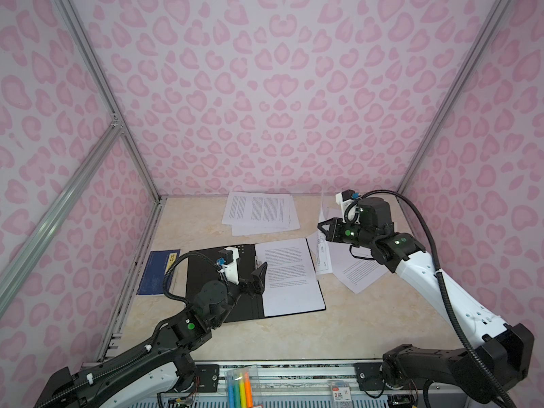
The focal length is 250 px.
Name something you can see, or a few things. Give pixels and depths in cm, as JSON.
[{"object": "top back text sheet", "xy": [240, 209], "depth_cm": 118.0}]
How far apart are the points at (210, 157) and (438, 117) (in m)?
0.90
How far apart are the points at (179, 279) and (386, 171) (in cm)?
101.0
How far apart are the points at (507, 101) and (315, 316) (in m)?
0.85
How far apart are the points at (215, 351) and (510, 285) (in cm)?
89.2
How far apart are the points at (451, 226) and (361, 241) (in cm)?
55.2
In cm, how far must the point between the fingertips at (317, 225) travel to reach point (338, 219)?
11.2
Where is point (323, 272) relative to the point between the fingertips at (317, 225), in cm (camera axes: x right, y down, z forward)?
0.8, 13.6, -3.6
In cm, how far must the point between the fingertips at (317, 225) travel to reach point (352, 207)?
14.3
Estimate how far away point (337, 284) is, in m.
0.94
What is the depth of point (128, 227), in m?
1.05
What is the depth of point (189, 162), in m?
1.12
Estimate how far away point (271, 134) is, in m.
1.03
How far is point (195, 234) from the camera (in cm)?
109.9
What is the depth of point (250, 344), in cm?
81.4
